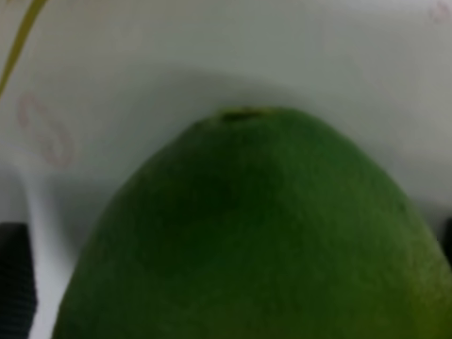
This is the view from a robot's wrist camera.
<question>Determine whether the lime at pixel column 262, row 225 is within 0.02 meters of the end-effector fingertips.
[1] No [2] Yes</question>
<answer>[1]</answer>
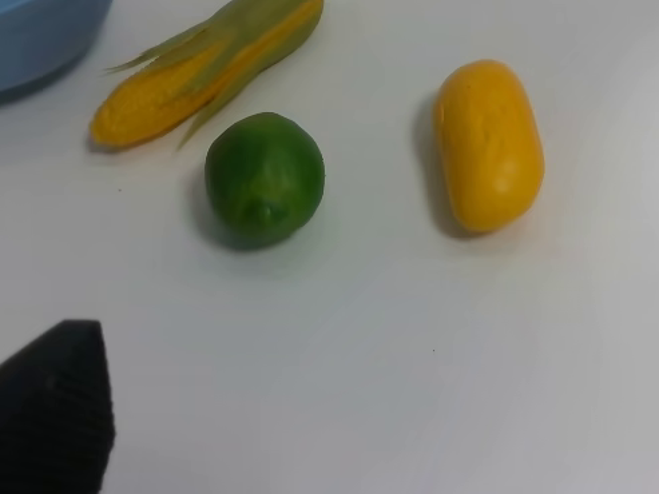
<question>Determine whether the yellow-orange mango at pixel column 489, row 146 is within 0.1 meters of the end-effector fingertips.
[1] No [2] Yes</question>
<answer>[1]</answer>
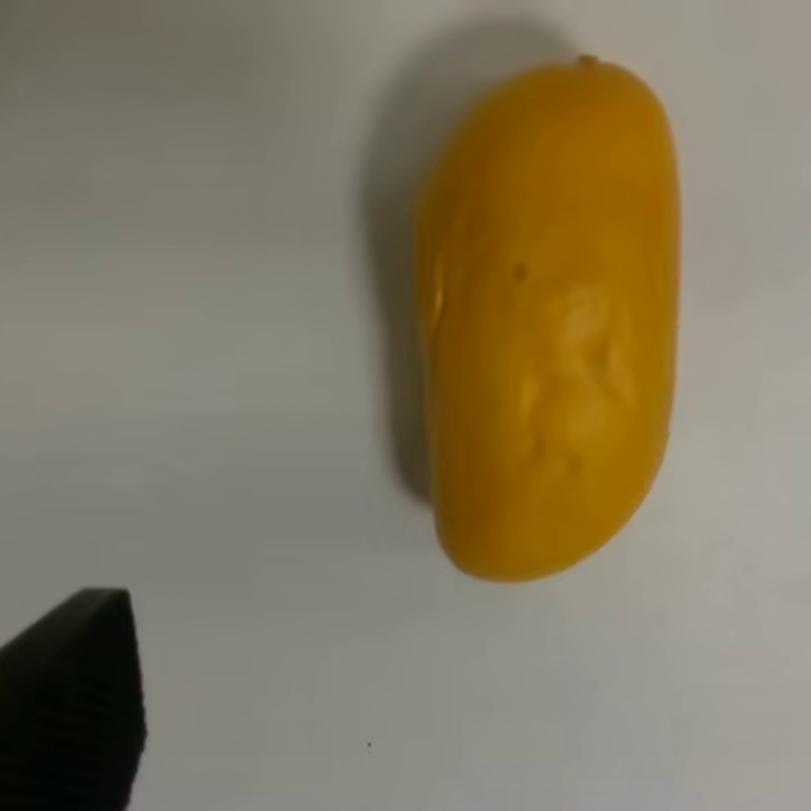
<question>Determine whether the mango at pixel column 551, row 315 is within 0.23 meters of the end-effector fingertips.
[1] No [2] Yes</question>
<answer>[2]</answer>
